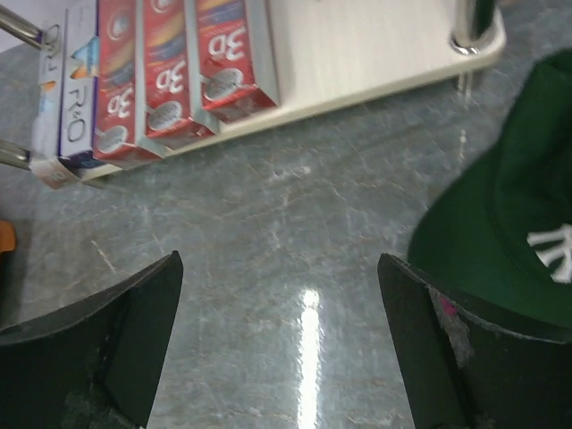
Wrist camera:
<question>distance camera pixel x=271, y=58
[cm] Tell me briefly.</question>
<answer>Pixel x=271, y=58 is at a depth of 30.3 cm.</answer>
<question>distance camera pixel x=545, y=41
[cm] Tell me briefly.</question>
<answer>Pixel x=545, y=41 is at a depth of 28.7 cm.</answer>
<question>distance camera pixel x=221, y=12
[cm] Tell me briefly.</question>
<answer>Pixel x=221, y=12 is at a depth of 30.2 cm.</answer>
